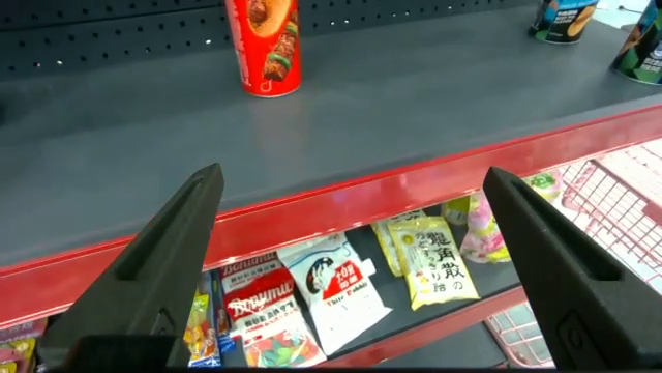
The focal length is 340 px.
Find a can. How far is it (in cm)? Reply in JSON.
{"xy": [263, 20], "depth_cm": 30.6}
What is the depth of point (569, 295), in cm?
8.0
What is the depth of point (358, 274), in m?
0.634
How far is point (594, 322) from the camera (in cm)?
7.2
